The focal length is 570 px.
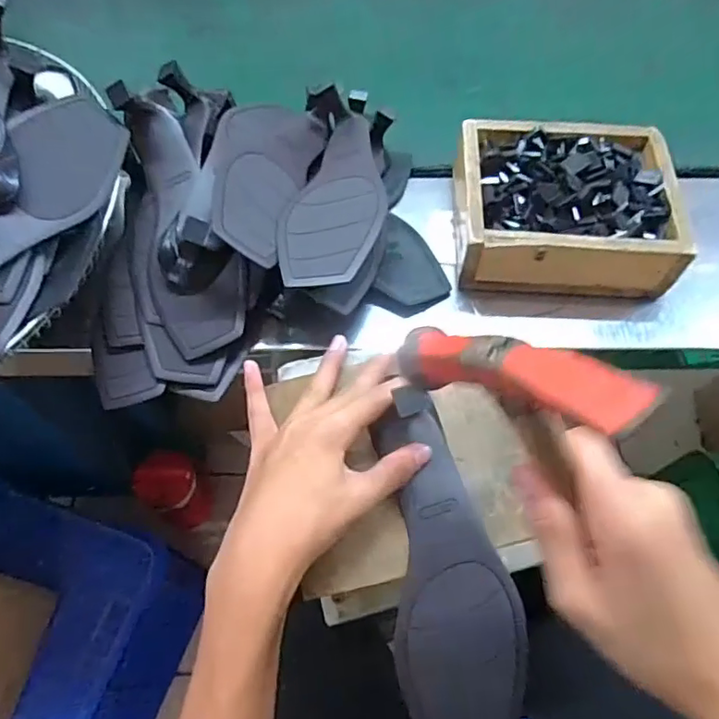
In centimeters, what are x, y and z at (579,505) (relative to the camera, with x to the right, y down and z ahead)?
(9.9, 6.6, 25.4)

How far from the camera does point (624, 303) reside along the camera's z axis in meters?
0.50

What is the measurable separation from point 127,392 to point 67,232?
5.13 inches

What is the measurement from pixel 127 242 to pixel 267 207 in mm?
134

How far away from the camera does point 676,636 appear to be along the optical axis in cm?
24.0

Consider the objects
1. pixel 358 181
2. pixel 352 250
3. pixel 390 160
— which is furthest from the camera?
pixel 390 160

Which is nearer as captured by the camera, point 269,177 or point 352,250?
point 352,250

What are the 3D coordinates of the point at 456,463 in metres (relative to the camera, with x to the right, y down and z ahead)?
(0.067, 0.071, 0.388)

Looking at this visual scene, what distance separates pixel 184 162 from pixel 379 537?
13.94 inches

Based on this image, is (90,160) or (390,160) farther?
(390,160)

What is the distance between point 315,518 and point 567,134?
1.342ft

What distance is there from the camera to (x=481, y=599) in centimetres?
36.4

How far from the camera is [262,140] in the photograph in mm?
508

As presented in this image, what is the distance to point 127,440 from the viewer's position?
97.4 cm

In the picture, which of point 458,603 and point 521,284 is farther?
point 521,284

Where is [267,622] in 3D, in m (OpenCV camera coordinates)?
(-0.050, 0.142, 0.306)

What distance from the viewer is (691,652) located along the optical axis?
240 mm

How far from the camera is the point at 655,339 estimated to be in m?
0.67

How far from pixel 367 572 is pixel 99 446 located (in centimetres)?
73.3

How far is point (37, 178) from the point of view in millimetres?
426

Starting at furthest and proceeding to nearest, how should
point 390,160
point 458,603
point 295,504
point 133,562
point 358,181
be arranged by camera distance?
point 133,562, point 390,160, point 358,181, point 458,603, point 295,504

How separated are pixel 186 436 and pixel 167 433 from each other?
0.105ft

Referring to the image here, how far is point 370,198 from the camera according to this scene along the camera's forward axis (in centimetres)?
45.9
